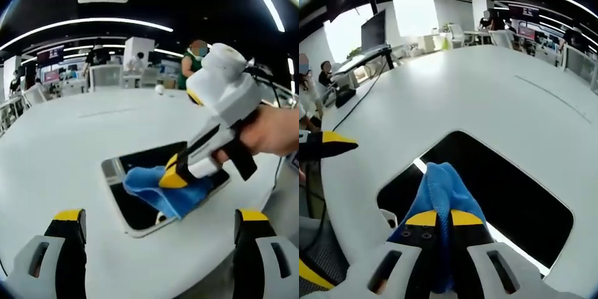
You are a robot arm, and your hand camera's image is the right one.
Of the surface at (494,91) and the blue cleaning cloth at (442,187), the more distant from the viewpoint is the surface at (494,91).
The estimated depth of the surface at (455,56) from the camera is fifty centimetres.
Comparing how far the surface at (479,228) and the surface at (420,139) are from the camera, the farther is the surface at (420,139).
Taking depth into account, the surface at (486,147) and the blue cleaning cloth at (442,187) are nine centimetres apart.
